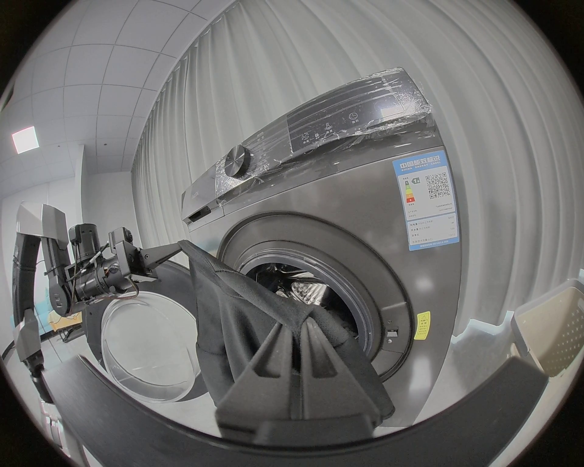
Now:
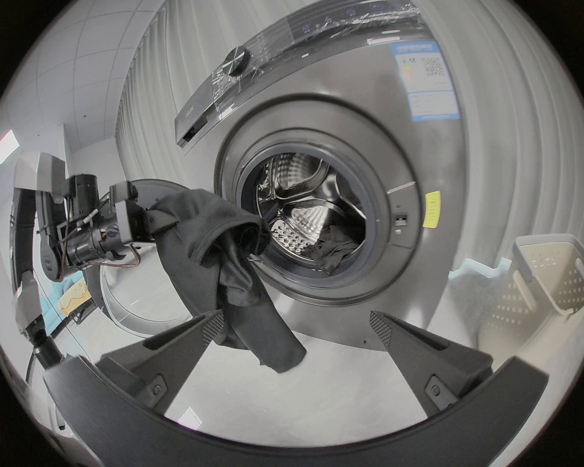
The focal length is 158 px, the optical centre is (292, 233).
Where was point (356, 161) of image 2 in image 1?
[349, 281]
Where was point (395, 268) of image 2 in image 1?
[386, 367]
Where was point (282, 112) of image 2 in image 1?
[279, 224]
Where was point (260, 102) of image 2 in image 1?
[258, 211]
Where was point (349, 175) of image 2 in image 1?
[342, 293]
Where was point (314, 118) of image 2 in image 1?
[310, 237]
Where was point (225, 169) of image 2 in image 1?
[226, 258]
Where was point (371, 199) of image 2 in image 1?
[363, 314]
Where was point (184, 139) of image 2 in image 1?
[190, 218]
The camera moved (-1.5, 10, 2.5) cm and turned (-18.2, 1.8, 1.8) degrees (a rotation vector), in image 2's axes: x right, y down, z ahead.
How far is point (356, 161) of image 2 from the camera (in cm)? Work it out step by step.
Match in image 1: (349, 281)
Lens distortion: too large to triangulate
Depth by eye: about 20.9 cm
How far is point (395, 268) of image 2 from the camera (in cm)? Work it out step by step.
Match in image 1: (386, 367)
Lens distortion: too large to triangulate
Depth by eye: about 25.1 cm
